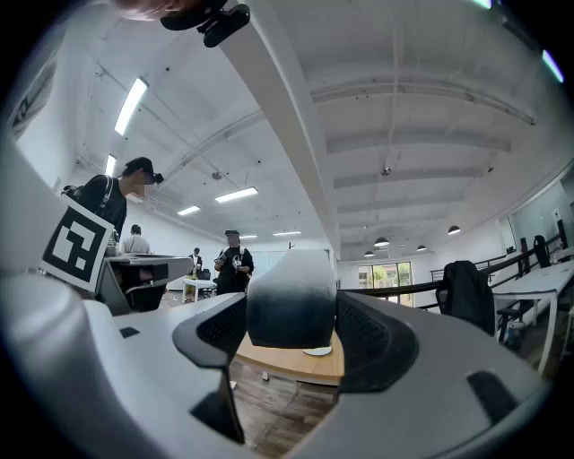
Question: The surface at (x=178, y=178) and the surface at (x=211, y=142): which one is nearer to the camera?
Answer: The surface at (x=211, y=142).

Question: Say the depth of the surface at (x=390, y=270).
Answer: 6.24 m.

Question: please estimate depth for the surface at (x=227, y=132)
Answer: 2.16 m.

Question: Which of the surface at (x=287, y=200) or the surface at (x=365, y=189) is the shorter distance from the camera?
Answer: The surface at (x=365, y=189).

Question: Compute the depth of the surface at (x=353, y=129) in camera coordinates.
Answer: 2.17 m.

